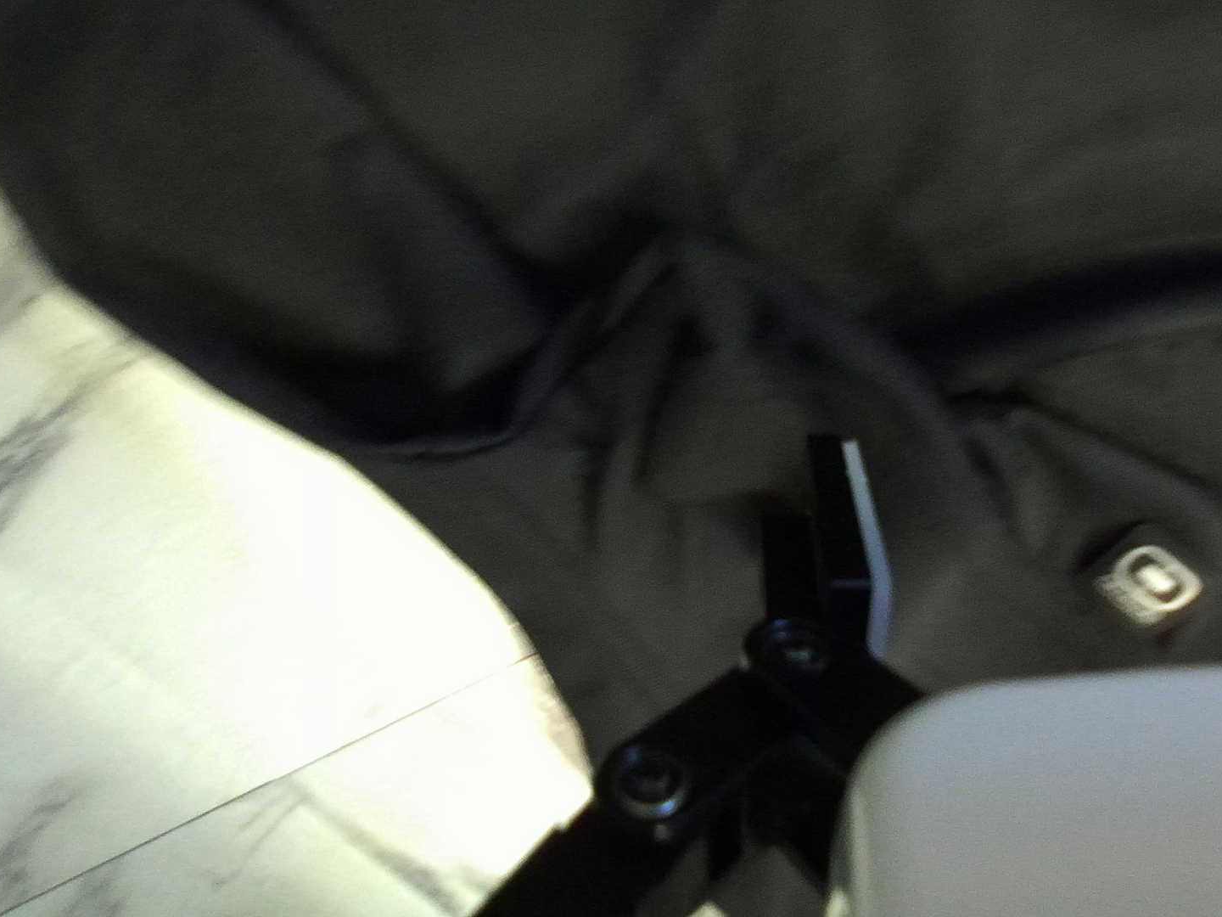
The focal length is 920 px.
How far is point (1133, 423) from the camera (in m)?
0.201
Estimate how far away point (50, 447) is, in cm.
18.8
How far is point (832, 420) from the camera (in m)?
0.188
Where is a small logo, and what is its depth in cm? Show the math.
Pixel: (1151, 584)
Endpoints: (1122, 612), (1176, 558)
Size in the image = sqrt((1176 - 1122)^2 + (612 - 558)^2) = 76 px
Physical size ≈ 1.8 cm
Distance from the camera = focal length * physical size / size in the image = 920 * 1.8 / 76 = 21.8 cm
